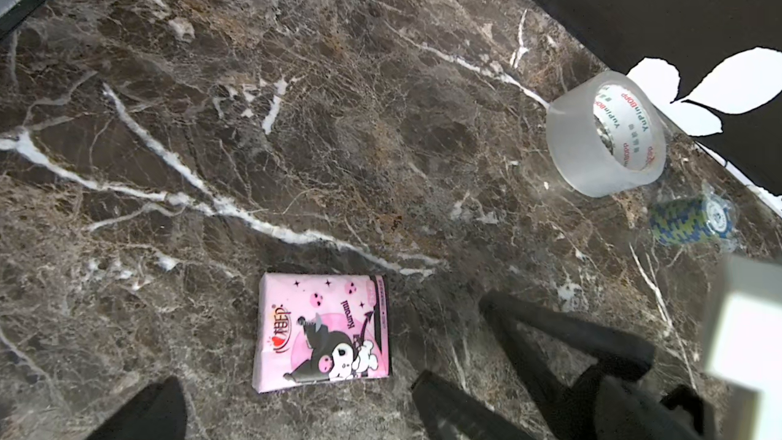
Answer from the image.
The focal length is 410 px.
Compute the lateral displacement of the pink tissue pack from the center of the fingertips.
40mm to the left
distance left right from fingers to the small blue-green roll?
260mm to the right
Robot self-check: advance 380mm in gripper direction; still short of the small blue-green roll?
No
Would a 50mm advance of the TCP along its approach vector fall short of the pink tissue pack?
Yes
